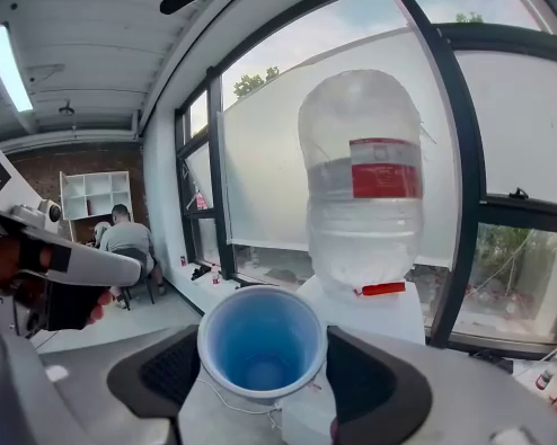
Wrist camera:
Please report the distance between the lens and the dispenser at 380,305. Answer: 0.31 metres
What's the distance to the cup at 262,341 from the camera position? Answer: 0.10 metres
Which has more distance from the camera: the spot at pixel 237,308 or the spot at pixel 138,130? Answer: the spot at pixel 138,130
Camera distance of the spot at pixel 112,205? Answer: 1.94 metres
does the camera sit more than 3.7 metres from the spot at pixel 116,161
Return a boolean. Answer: false
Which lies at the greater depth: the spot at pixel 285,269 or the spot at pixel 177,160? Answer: the spot at pixel 177,160
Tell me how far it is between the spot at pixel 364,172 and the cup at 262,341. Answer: 0.28 metres
